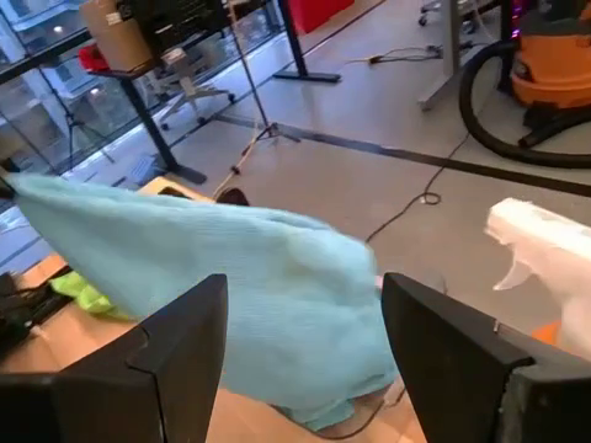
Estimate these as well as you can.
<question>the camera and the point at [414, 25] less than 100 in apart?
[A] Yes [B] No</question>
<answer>B</answer>
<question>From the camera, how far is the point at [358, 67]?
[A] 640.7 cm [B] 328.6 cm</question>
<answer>B</answer>
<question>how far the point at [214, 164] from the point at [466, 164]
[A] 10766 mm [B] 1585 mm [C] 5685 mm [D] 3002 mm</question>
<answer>B</answer>
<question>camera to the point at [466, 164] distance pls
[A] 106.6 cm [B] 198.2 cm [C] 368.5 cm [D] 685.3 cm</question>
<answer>B</answer>
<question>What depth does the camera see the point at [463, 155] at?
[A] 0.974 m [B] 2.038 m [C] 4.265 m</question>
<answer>B</answer>
